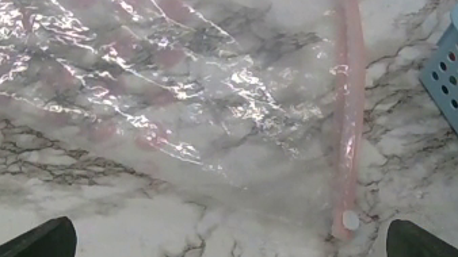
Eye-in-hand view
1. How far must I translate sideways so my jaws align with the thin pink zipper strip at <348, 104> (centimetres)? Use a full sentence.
The left/right displacement of the thin pink zipper strip at <348, 104> relative to the tool tip is 8.9 centimetres to the right.
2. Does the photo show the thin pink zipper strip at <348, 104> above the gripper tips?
Yes.
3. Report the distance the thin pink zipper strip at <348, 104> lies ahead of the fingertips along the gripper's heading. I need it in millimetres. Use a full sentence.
For the fingertips to be even with the thin pink zipper strip at <348, 104>, the arm must advance 253 millimetres.
